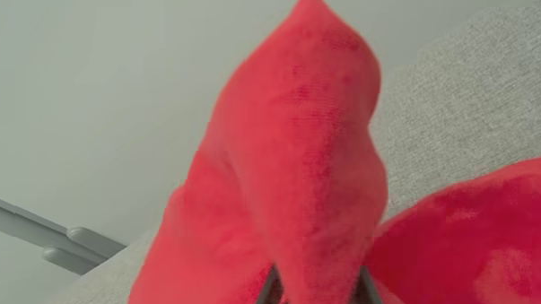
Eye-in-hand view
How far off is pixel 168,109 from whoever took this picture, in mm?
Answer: Close to 592 millimeters.
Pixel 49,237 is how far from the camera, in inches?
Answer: Its depth is about 30 inches.
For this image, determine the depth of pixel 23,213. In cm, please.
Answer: I'd estimate 72 centimeters.
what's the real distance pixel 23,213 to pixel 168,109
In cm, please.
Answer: 33 centimeters or so.
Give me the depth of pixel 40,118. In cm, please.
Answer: 59 centimeters.
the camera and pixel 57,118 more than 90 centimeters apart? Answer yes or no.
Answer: No
